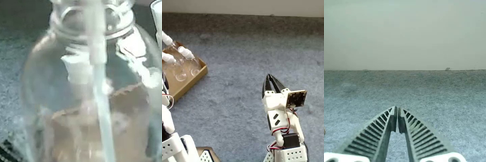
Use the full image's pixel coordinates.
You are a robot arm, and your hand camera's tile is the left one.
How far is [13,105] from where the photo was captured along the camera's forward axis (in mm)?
389

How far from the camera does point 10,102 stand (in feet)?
1.287

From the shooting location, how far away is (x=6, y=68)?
17.42 inches

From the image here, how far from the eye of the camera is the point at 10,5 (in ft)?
1.874

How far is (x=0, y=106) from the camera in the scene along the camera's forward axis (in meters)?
0.391

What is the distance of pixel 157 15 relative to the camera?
236mm
